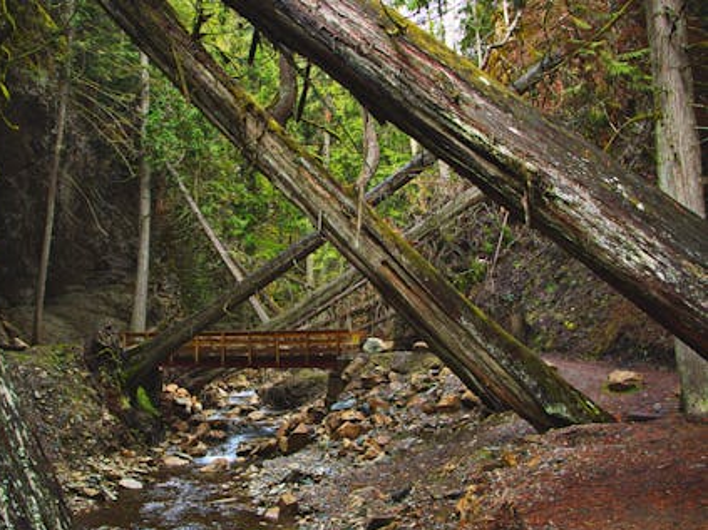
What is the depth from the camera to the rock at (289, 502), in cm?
689.5
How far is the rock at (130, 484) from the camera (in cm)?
833.6
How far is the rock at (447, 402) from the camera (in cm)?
841.4
